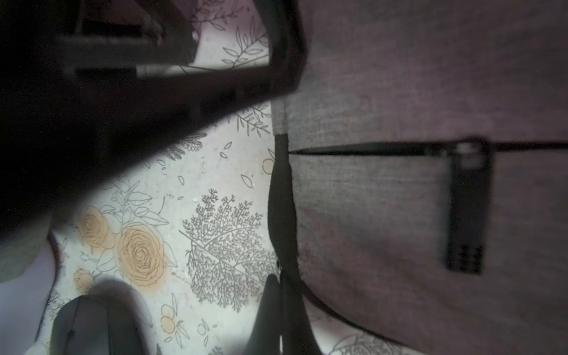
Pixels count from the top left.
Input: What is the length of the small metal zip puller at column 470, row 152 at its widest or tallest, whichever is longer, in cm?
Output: Probably 4.8cm.
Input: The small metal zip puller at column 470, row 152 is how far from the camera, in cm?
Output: Around 6.5cm.
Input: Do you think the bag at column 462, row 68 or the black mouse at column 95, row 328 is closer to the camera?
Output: The bag is closer.
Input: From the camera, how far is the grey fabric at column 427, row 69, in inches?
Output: Roughly 2.6in.
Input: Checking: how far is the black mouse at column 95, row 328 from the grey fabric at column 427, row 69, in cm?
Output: ~20.0cm
